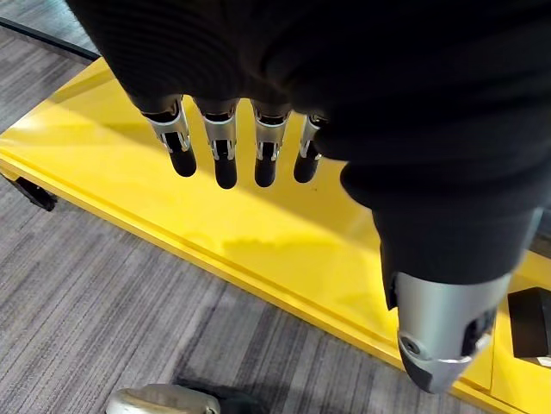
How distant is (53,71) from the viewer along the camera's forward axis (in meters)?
0.764

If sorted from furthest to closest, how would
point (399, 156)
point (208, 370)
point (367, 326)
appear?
point (208, 370) → point (367, 326) → point (399, 156)

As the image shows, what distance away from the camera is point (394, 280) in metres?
0.069

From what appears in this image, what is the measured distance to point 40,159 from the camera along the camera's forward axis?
40.7cm

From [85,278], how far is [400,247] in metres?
0.651

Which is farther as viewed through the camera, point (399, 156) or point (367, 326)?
point (367, 326)

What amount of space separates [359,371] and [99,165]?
62.1cm

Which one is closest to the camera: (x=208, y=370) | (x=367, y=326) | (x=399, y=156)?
(x=399, y=156)

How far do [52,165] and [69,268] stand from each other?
0.242 m

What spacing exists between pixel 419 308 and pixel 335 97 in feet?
0.182

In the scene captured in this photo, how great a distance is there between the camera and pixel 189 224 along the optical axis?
0.397 m

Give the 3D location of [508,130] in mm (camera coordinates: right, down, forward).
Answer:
(36, -14, 41)

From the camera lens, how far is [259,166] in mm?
183

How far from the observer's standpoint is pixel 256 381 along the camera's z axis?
1.657 feet

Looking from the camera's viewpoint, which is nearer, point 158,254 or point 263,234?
point 263,234

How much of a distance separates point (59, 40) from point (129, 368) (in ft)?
3.272

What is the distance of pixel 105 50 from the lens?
63 millimetres

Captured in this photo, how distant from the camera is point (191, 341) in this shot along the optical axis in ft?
1.693

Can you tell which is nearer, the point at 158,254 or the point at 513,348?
the point at 513,348

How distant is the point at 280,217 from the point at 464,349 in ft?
1.175

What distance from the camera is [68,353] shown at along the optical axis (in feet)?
1.564

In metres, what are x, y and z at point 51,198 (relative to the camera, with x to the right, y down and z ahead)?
(-0.509, -0.040, 0.576)

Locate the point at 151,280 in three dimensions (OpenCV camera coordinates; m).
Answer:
(-0.276, 0.135, 0.552)
